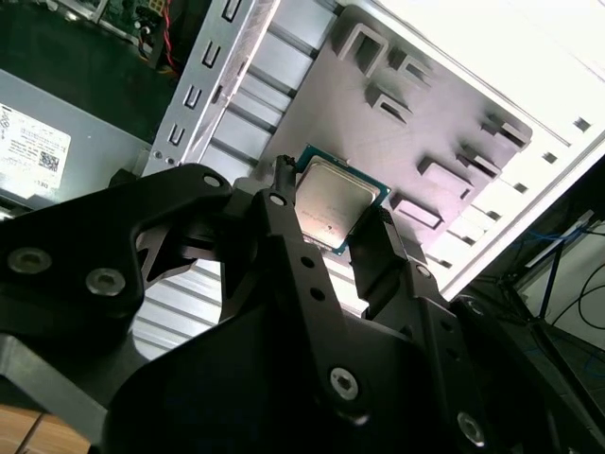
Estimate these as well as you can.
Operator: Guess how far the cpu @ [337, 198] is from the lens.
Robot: The cpu @ [337, 198] sits about 0.147 metres away.
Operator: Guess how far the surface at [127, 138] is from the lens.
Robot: The surface at [127, 138] sits about 0.207 metres away.
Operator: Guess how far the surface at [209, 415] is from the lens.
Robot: The surface at [209, 415] sits about 0.058 metres away.
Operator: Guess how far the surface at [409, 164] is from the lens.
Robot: The surface at [409, 164] sits about 0.377 metres away.
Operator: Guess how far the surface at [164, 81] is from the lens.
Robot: The surface at [164, 81] sits about 0.318 metres away.
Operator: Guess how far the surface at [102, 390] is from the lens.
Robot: The surface at [102, 390] sits about 0.062 metres away.
